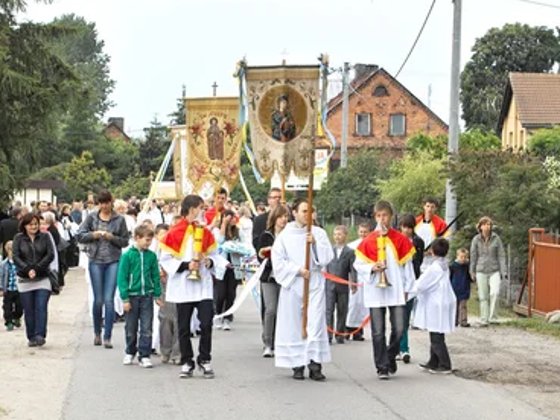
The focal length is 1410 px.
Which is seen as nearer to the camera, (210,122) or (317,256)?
(317,256)

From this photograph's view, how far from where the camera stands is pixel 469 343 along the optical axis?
18.4 m

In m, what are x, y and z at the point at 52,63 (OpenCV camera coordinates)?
(-5.97, -3.85, 37.12)

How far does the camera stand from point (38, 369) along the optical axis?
14.9 m

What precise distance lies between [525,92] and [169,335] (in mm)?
57258

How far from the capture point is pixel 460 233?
86.7 ft

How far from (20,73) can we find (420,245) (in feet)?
68.5

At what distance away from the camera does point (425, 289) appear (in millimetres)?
15028

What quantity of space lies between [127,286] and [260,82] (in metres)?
9.08

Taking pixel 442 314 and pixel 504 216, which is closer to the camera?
pixel 442 314

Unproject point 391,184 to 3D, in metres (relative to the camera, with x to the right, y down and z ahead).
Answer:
(3.17, -0.71, 39.90)

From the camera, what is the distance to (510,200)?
24.4 metres

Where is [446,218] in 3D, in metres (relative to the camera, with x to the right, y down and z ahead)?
(3.19, 0.16, 26.89)

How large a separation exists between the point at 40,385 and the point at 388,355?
352 cm

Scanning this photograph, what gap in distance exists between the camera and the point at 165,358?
15.6 metres

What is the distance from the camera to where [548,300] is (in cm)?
2273

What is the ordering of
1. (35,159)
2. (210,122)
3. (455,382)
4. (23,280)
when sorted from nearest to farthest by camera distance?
(455,382)
(23,280)
(210,122)
(35,159)

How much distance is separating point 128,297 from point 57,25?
2265 centimetres

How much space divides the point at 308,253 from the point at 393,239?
0.96 metres

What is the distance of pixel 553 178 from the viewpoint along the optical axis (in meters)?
27.2

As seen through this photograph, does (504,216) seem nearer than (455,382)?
No

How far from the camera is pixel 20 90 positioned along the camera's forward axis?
35.6 metres

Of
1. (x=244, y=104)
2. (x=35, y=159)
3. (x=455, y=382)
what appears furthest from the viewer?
(x=35, y=159)
